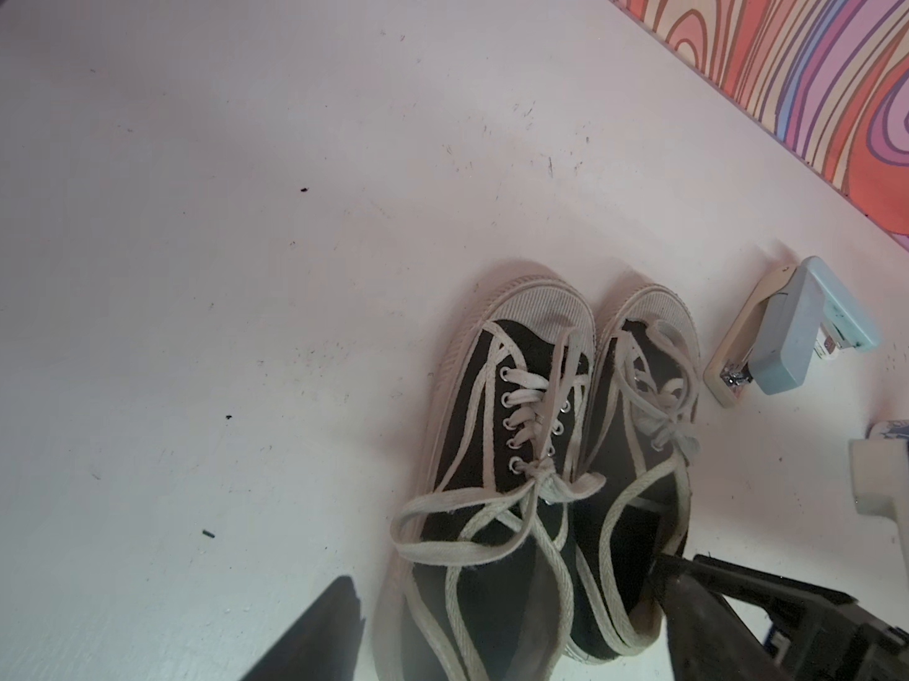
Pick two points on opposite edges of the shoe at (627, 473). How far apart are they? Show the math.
Physical span ≈ 6.0 cm
Edge pixels: (584, 468), (688, 482)
Span in the image = √((688 - 584)² + (482 - 468)²) = 105 px
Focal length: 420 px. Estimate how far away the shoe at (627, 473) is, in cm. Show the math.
Distance from the camera = focal length × physical span / span in the image = 420 × 6.0 / 105 = 24.0 cm
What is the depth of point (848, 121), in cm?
48.5
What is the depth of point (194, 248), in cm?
22.4
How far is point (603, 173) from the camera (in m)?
0.362
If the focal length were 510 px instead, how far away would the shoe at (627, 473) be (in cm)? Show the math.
Distance from the camera = focal length × physical span / span in the image = 510 × 6.0 / 105 = 29.1 cm
